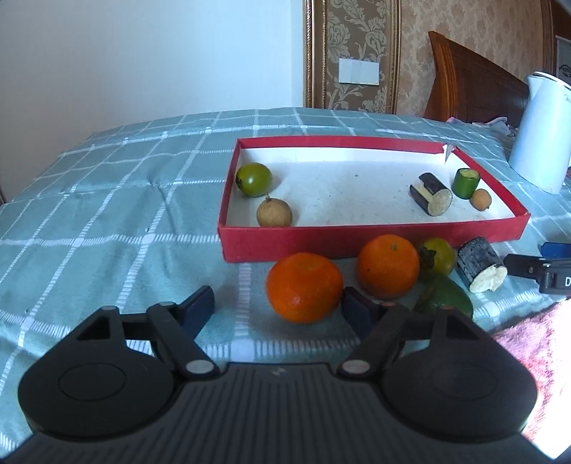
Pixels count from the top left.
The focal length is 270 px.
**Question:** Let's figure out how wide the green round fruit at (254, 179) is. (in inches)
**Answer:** About 1.4in, judging by the image.

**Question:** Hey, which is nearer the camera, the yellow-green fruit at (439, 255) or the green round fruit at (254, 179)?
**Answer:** The yellow-green fruit is closer to the camera.

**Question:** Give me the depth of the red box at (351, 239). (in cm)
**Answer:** It's 18.1cm away.

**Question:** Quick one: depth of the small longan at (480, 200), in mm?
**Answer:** The depth is 240mm.

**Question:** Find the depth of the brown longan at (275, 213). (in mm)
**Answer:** The camera is 205mm from the brown longan at (275, 213).

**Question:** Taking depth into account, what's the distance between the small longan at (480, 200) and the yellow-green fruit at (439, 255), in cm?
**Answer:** Estimated: 15.4cm.

